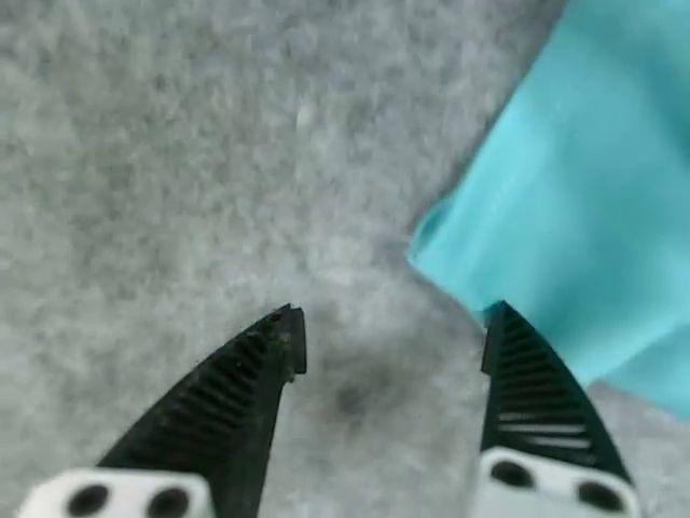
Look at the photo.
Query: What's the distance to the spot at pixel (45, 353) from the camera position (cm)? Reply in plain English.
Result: From the viewpoint of this photo, the spot at pixel (45, 353) is 14.0 cm away.
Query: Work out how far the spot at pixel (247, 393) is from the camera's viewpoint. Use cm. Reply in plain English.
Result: Looking through the camera, the spot at pixel (247, 393) is about 9.8 cm away.
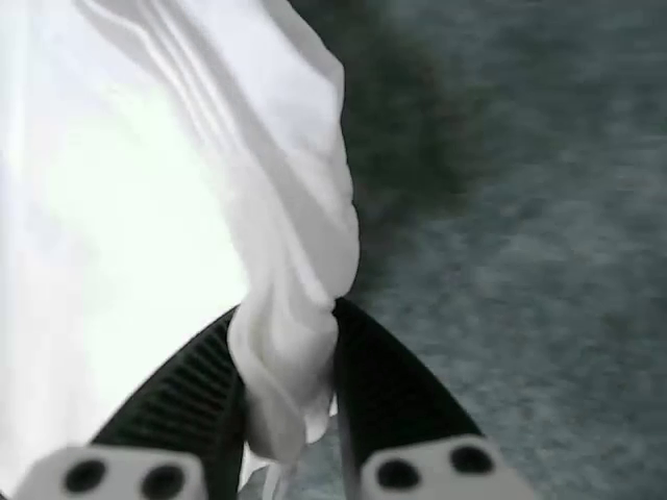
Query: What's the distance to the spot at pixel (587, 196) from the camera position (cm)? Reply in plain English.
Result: From the viewpoint of this photo, the spot at pixel (587, 196) is 12.9 cm away.
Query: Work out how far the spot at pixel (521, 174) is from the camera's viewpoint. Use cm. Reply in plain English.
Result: Looking through the camera, the spot at pixel (521, 174) is about 12.9 cm away.
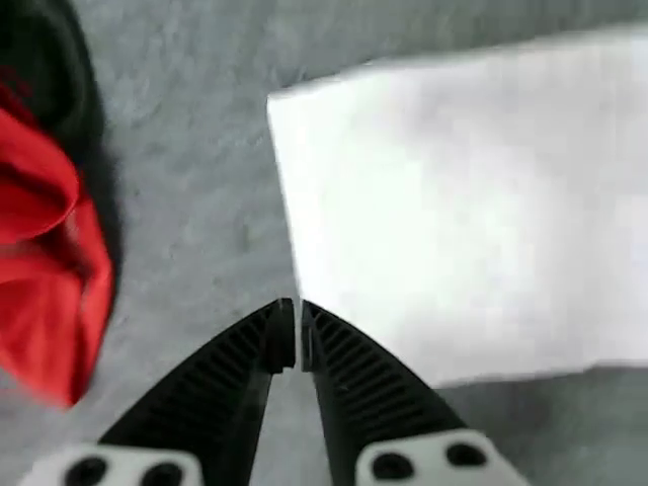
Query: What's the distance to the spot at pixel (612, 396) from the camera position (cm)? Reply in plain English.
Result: From the viewpoint of this photo, the spot at pixel (612, 396) is 23.6 cm away.
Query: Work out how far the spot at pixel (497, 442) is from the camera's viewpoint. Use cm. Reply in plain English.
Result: Looking through the camera, the spot at pixel (497, 442) is about 24.2 cm away.
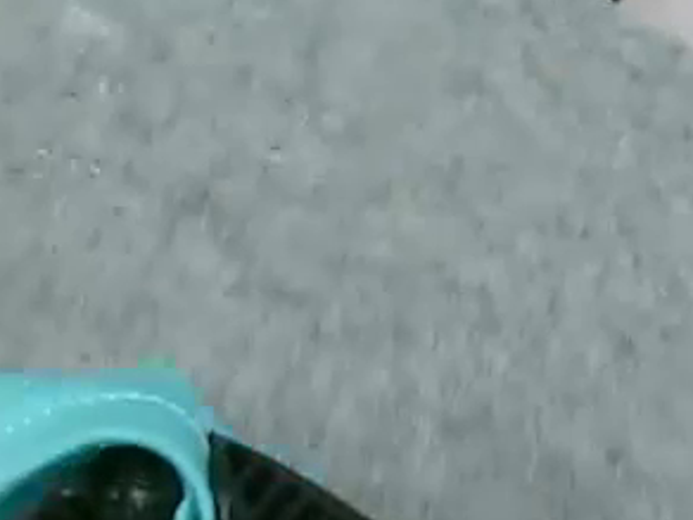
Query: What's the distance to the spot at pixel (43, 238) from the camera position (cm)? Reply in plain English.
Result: From the viewpoint of this photo, the spot at pixel (43, 238) is 24.5 cm away.
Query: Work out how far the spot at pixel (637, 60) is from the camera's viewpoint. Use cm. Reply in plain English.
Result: Looking through the camera, the spot at pixel (637, 60) is about 36.5 cm away.
